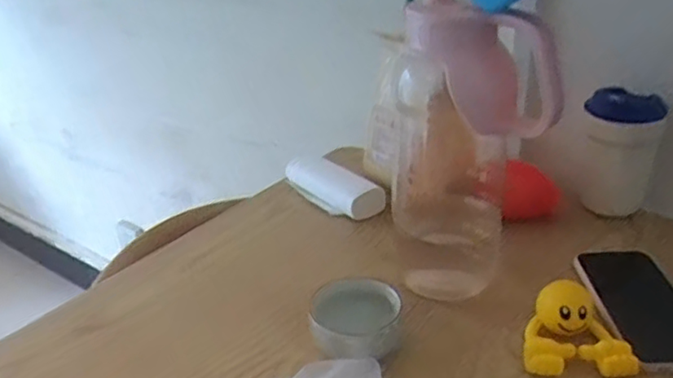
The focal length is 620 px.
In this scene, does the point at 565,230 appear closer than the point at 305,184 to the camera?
Yes

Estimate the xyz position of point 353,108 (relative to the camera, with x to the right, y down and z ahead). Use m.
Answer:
(0.027, -0.132, 1.015)

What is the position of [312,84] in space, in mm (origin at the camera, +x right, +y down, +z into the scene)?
(-41, -178, 1049)

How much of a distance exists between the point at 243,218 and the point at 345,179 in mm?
141

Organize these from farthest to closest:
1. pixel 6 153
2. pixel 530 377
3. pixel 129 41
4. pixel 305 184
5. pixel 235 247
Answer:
pixel 6 153
pixel 129 41
pixel 305 184
pixel 235 247
pixel 530 377

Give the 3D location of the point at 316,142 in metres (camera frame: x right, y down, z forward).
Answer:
(-0.035, -0.082, 1.097)

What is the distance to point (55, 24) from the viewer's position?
1351 millimetres

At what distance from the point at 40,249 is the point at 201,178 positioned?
1074 mm

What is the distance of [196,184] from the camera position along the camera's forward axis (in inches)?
51.47

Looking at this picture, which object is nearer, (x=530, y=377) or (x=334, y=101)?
(x=530, y=377)

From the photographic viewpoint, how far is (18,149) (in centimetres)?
171.8

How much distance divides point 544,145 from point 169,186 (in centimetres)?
86.4

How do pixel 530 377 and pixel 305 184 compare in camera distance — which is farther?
pixel 305 184

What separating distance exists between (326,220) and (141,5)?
684 millimetres

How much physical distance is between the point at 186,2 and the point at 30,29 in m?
0.51

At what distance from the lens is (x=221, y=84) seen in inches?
46.10

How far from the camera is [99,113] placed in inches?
55.60

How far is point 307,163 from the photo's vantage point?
85.9cm

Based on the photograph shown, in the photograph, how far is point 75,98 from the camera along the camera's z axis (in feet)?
4.75

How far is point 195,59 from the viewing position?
1.18m

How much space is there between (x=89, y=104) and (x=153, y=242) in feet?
2.47

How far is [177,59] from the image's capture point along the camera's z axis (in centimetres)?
120.2

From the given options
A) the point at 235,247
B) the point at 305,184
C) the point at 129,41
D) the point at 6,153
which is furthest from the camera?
the point at 6,153
